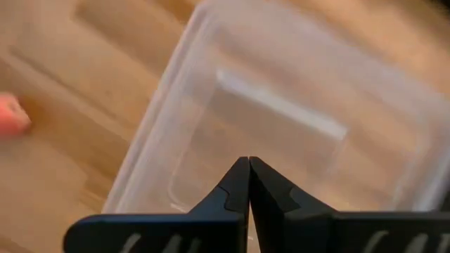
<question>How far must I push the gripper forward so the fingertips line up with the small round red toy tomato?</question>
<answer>Roughly 54mm ahead of the tips.</answer>
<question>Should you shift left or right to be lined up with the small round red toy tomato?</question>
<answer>I'd say left.</answer>
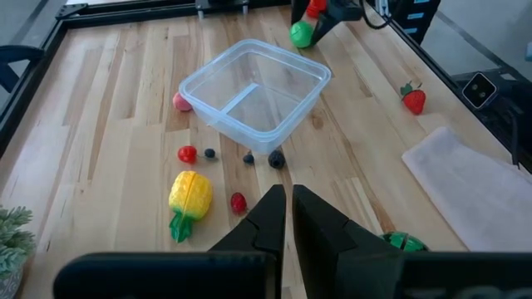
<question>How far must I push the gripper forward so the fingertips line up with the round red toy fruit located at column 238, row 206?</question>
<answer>Roughly 189mm ahead of the tips.</answer>
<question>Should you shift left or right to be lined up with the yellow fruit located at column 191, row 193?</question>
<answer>I'd say left.</answer>
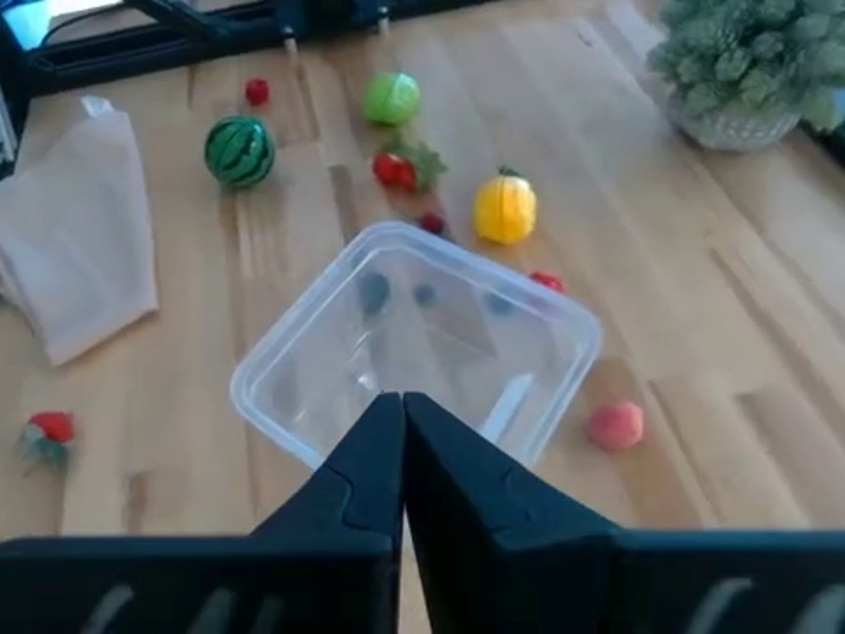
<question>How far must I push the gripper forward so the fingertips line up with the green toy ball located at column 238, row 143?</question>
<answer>Roughly 419mm ahead of the tips.</answer>
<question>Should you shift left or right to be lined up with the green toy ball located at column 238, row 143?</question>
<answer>I'd say left.</answer>
